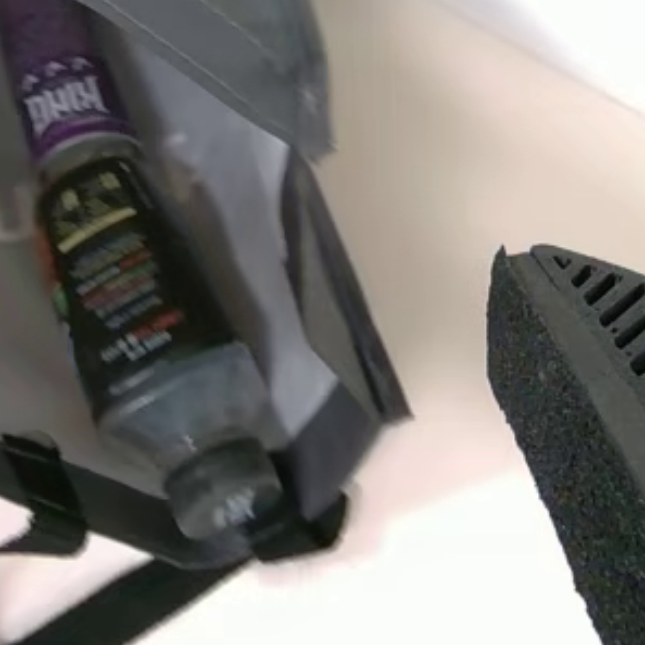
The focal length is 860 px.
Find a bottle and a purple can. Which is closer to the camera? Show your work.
Bottle: at (174, 385), depth: about 32.2 cm
Purple can: at (64, 85), depth: about 41.4 cm
Compare the depths: 32.2 < 41.4
Closer to the camera: bottle
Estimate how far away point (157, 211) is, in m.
0.37
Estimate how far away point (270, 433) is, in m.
0.34
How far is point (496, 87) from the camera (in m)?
0.46
